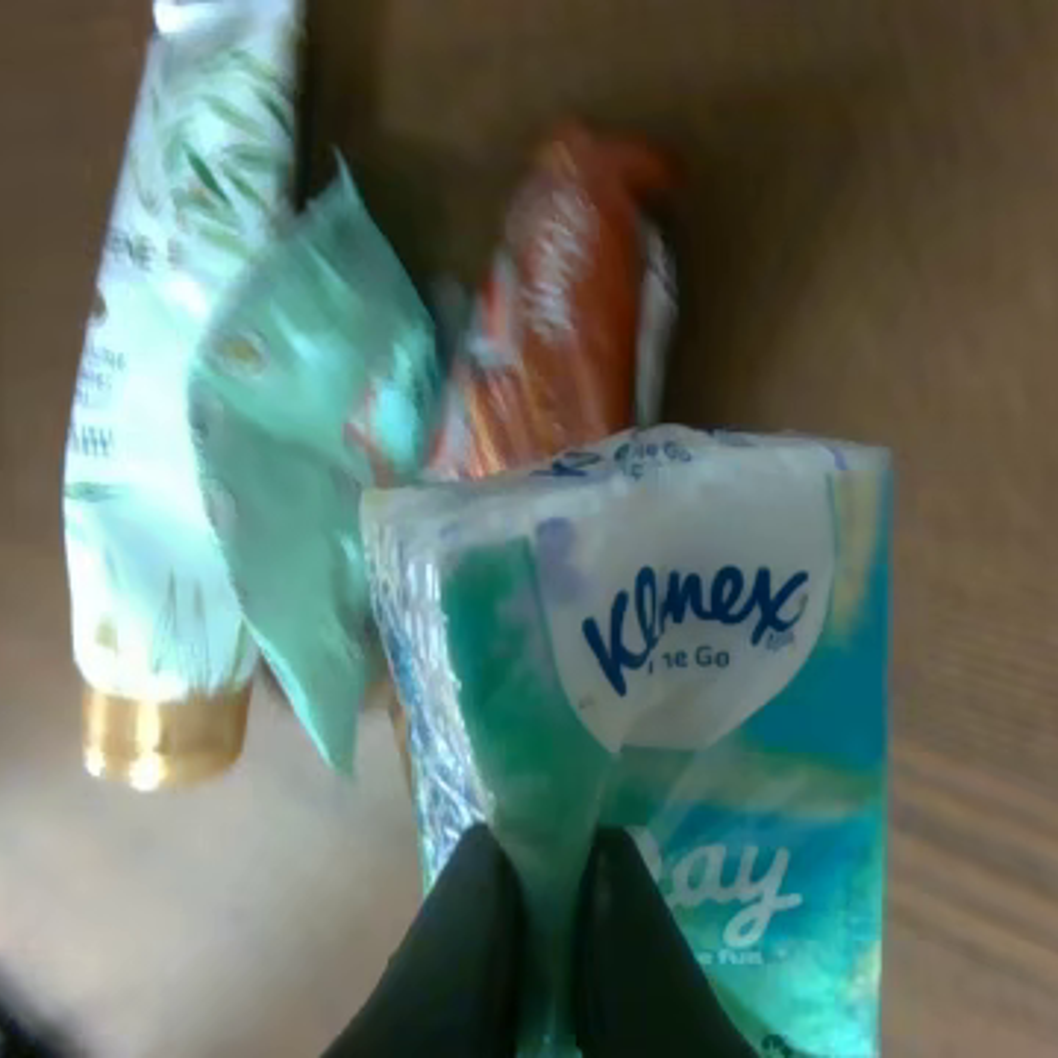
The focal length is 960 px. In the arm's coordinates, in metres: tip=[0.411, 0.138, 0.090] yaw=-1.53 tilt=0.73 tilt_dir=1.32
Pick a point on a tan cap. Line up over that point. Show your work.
Tan cap: pixel (157, 745)
Where the gripper would land: (918, 622)
Gap right in the image ~ -0.189 m
Gap up in the image ~ -0.067 m
Image right, in the arm's axes = (cos(yaw), sin(yaw)) = (cos(-1.53), sin(-1.53)) = (0.041, -0.999)
Image up, in the arm's axes = (-sin(yaw), cos(yaw)) = (0.999, 0.041)
Move = gap right * image right + gap up * image up = -0.189 * (0.041, -0.999) + (-0.067) * (0.999, 0.041) = (-0.075, 0.186) m
New position = tip + move = (0.411, 0.138) + (-0.075, 0.186) = (0.336, 0.324) m
Length of the move = sqrt((-0.075)**2 + 0.186**2) = 0.201 m
Lined up already (within 0.02 m)? 0.201 >= 0.02, so no
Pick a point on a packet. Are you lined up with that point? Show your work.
Packet: pixel (627, 589)
Where the gripper would land: (918, 622)
Gap right in the image ~ 0.008 m, ignoring height (the point only appears left of the landing spot because of the viewpoint)
Gap up in the image ~ 0.031 m
Image right, in the arm's axes = (cos(yaw), sin(yaw)) = (cos(-1.53), sin(-1.53)) = (0.041, -0.999)
Image up, in the arm's axes = (-sin(yaw), cos(yaw)) = (0.999, 0.041)
Move = gap right * image right + gap up * image up = 0.008 * (0.041, -0.999) + 0.031 * (0.999, 0.041) = (0.031, -0.007) m
New position = tip + move = (0.411, 0.138) + (0.031, -0.007) = (0.442, 0.131) m
Length of the move = sqrt(0.031**2 + (-0.007)**2) = 0.032 m
Lined up (within 0.02 m)? 0.032 >= 0.02, so no
